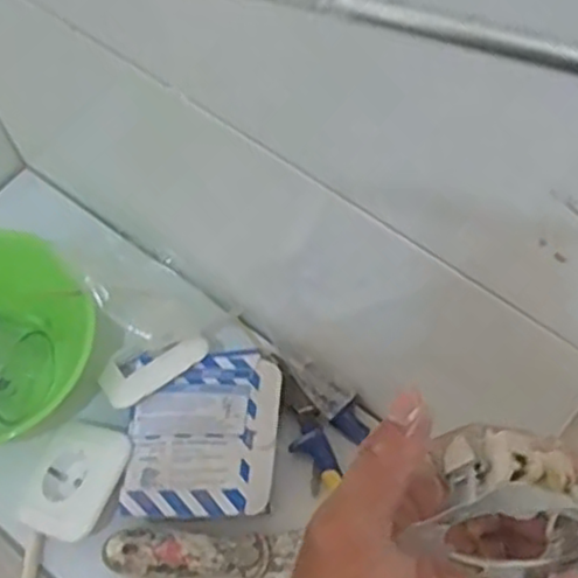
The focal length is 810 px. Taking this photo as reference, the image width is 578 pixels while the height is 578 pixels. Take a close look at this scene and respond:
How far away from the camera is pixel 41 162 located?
829 mm

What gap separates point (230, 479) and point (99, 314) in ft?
0.555

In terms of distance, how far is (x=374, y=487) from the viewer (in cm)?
28.8

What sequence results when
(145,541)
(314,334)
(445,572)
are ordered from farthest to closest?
(314,334) → (145,541) → (445,572)

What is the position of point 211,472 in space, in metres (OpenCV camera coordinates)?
(-0.053, 0.126, 0.561)

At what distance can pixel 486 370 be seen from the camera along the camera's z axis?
612 millimetres

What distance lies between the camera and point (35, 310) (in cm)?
65.0

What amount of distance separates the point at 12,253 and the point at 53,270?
1.31 inches

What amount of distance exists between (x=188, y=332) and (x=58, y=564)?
0.611 ft

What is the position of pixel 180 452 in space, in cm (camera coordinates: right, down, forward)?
(-7.6, 11.5, 57.7)

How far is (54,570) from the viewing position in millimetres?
578

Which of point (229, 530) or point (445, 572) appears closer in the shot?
point (445, 572)

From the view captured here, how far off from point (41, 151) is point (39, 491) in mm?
368

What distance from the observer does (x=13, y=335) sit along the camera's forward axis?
61.7 cm

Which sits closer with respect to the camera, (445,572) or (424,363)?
(445,572)

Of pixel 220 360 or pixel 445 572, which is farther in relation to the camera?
pixel 220 360

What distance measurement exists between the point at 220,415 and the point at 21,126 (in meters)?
0.388

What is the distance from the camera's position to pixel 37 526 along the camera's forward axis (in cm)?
58.5

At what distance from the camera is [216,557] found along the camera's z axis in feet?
1.852

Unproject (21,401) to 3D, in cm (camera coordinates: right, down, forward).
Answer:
(-21.0, 8.8, 65.2)

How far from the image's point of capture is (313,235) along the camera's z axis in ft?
2.062

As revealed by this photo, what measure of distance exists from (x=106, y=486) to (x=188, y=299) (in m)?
0.149

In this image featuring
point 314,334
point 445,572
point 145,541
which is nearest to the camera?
point 445,572
